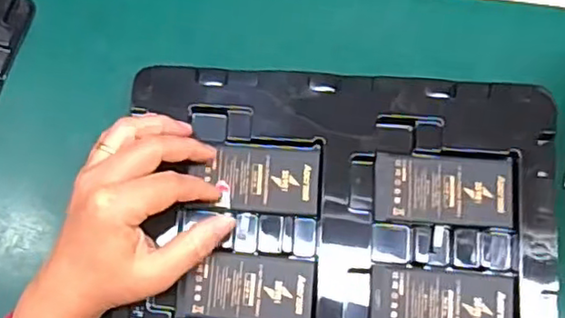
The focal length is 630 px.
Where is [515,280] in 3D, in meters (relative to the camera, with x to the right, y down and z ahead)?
(0.143, 0.076, 0.411)

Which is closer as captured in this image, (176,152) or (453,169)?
(176,152)

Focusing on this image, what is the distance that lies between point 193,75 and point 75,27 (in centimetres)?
10.8

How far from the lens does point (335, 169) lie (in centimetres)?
41.7

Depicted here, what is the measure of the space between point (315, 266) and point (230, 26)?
7.68 inches

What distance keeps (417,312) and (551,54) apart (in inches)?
8.49

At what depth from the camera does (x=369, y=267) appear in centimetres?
40.7

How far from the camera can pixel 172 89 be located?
0.424 meters

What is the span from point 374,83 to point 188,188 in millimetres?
146

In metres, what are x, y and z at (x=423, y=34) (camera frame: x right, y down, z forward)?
(0.100, -0.089, 0.485)

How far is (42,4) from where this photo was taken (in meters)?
0.465

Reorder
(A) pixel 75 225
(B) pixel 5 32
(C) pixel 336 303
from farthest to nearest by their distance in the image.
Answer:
(B) pixel 5 32 > (C) pixel 336 303 > (A) pixel 75 225

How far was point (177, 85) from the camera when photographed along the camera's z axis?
42.5 cm

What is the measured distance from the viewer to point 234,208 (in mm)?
410

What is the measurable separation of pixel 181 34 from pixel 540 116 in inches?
9.97

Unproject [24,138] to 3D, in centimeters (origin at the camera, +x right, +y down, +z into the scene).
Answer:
(-18.8, -1.5, 44.2)

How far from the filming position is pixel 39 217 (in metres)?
0.431

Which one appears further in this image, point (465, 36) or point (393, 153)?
point (465, 36)

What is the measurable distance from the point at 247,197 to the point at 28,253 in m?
0.161

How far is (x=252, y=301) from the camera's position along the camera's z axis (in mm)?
397

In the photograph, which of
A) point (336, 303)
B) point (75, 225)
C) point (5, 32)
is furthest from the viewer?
point (5, 32)

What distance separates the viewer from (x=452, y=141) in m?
0.430

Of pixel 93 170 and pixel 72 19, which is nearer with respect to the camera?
pixel 93 170
